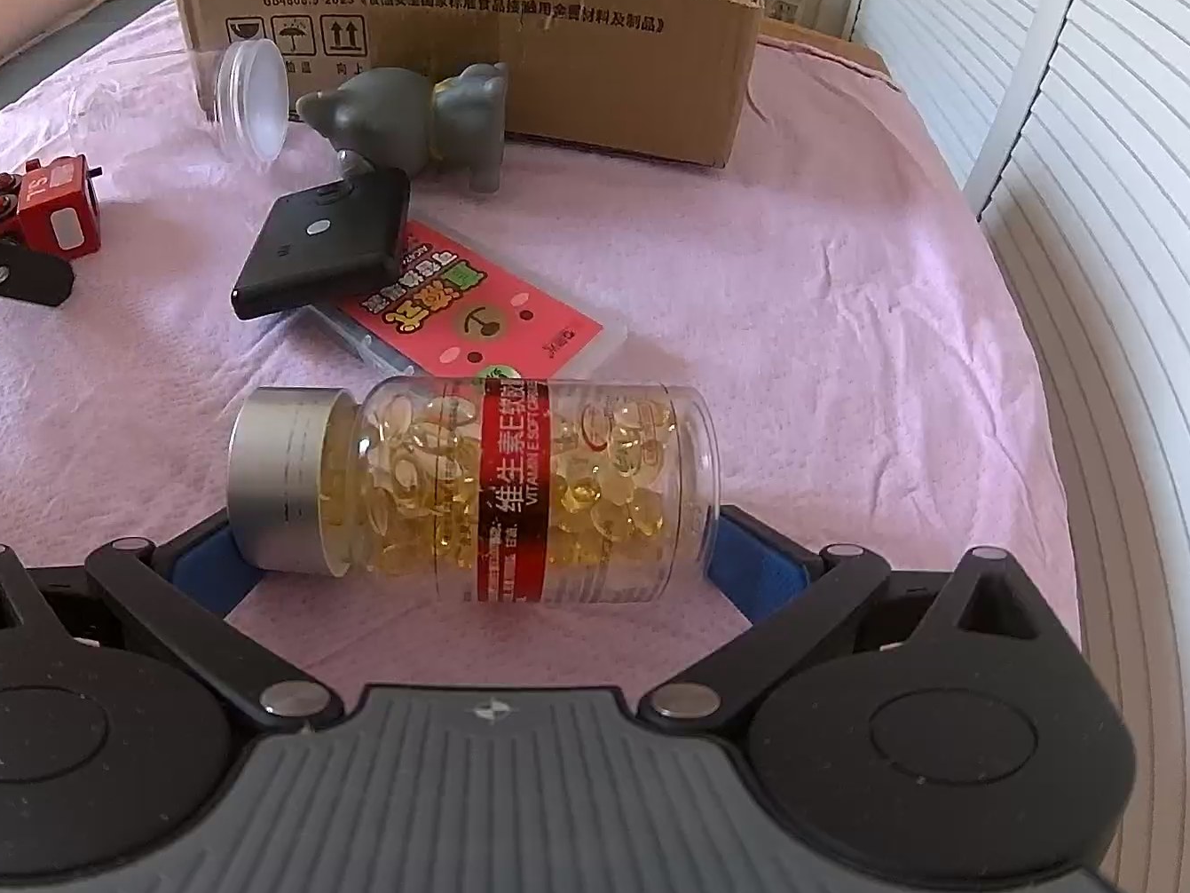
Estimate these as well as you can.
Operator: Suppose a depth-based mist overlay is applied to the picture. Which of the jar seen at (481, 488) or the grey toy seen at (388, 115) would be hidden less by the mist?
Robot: the jar
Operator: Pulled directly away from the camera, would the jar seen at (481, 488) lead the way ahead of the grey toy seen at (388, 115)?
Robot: no
